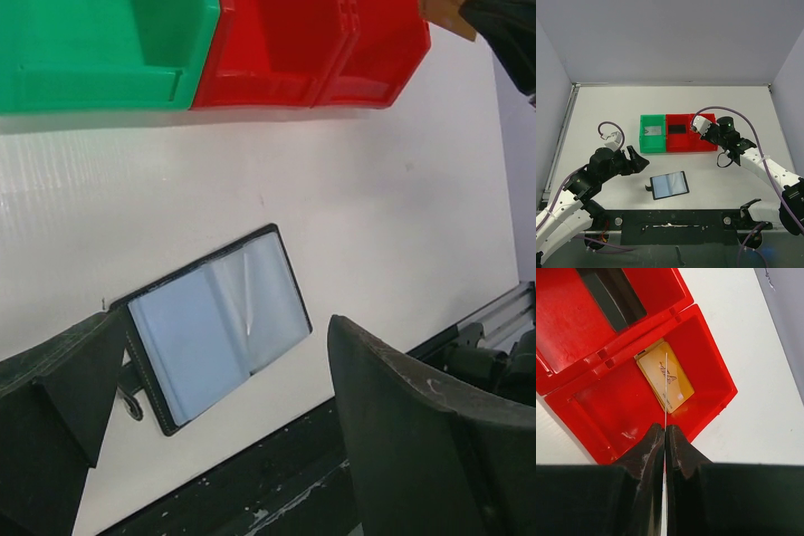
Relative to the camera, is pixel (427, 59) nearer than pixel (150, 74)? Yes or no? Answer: No
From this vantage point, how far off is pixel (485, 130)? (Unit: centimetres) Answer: ~65.7 cm
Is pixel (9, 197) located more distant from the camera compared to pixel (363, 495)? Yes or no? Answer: Yes
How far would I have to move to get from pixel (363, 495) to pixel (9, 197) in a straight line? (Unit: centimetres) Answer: ~23.6 cm
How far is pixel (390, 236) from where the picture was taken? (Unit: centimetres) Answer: ~48.7 cm
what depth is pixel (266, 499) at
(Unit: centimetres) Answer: ~35.7 cm
